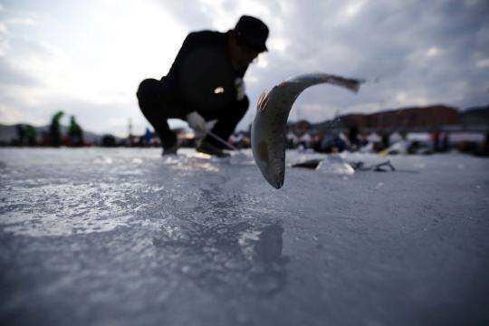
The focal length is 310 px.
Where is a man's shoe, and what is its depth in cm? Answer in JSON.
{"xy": [211, 149], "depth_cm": 238.4}
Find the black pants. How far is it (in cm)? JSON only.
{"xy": [175, 110], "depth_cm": 211.9}
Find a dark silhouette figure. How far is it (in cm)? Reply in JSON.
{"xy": [206, 84], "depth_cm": 189.1}
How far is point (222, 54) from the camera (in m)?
1.824
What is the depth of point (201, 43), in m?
1.772
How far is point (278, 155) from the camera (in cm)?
84.4
